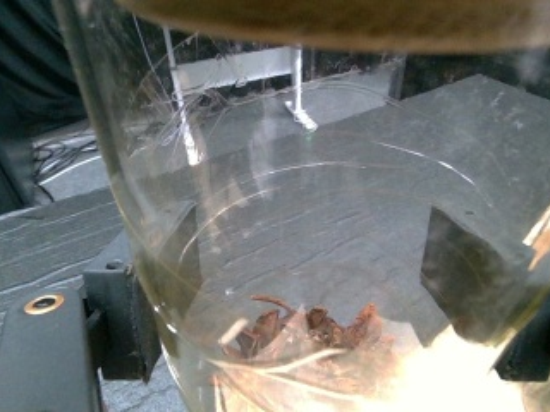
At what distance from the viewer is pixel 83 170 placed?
1.818 meters

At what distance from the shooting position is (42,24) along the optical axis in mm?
1704

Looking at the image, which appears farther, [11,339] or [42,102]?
[42,102]

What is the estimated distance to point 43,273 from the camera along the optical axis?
0.200 meters

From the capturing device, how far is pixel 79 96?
196.7 centimetres

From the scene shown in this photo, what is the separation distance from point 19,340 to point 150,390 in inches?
4.25

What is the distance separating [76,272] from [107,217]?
45mm

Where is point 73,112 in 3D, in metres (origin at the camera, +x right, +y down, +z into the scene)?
(-1.080, -0.501, 1.997)

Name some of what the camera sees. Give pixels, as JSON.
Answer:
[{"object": "jar", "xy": [344, 198]}]

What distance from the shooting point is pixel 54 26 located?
1.738 metres

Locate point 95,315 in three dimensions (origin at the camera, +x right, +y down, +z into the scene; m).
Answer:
(-0.035, 0.021, 0.072)

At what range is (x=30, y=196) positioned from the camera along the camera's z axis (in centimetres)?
155.8

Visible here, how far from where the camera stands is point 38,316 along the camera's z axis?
6.3 centimetres

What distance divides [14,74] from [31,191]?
23.53 inches

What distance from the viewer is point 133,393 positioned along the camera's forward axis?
0.147 metres

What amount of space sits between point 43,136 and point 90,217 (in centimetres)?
208.9
